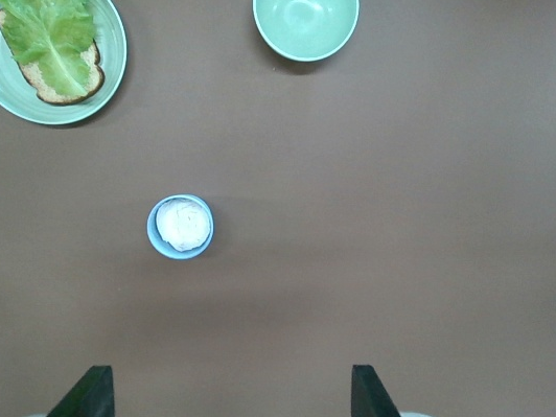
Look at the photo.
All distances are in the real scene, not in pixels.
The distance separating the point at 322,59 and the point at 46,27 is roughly 36.0cm.
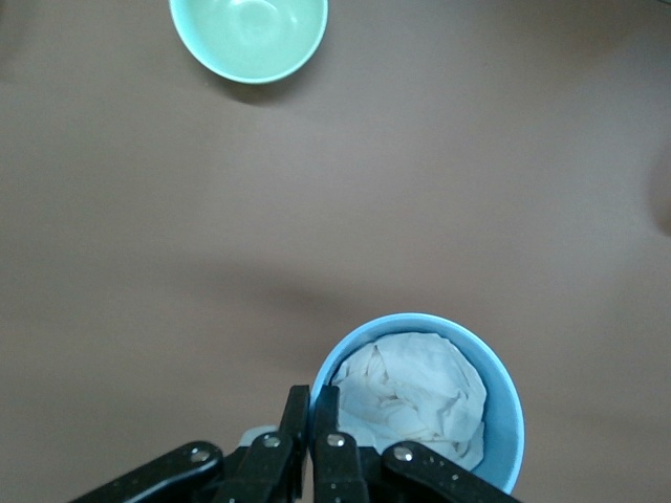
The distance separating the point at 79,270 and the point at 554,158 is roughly 52.9cm.
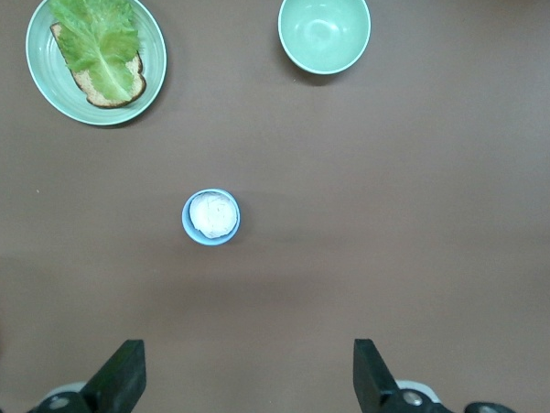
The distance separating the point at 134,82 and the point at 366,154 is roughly 38.3cm.
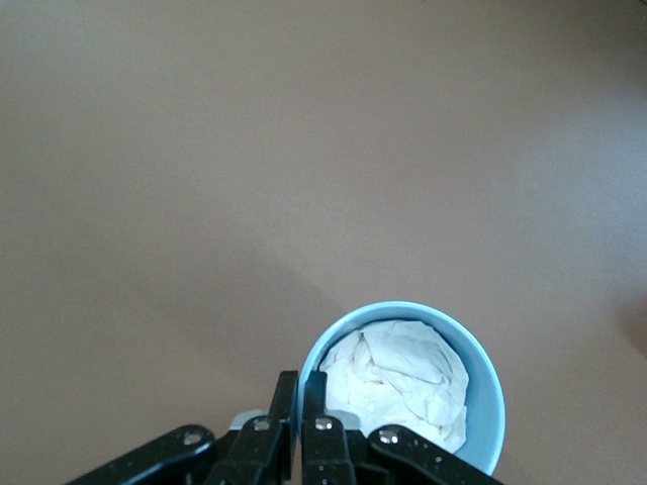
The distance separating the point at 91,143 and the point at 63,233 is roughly 7.2cm.
